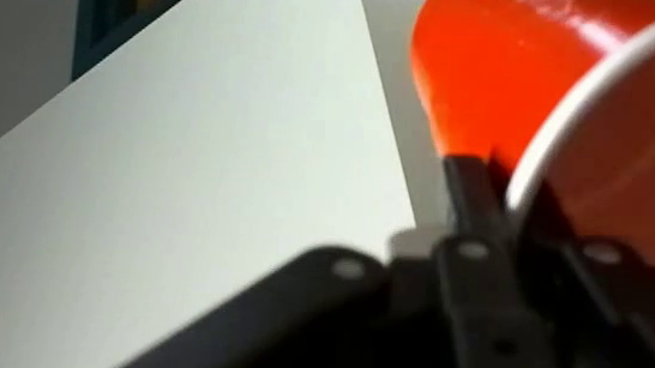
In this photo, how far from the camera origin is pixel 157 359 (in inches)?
4.05

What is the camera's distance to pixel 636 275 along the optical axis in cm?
12.3

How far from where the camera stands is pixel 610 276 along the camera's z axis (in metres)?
0.122

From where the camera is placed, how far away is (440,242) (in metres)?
0.131

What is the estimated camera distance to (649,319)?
10.5 centimetres

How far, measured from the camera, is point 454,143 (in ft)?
0.626

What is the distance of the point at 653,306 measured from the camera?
0.113m

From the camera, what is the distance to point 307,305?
0.113m

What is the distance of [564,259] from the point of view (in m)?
0.129
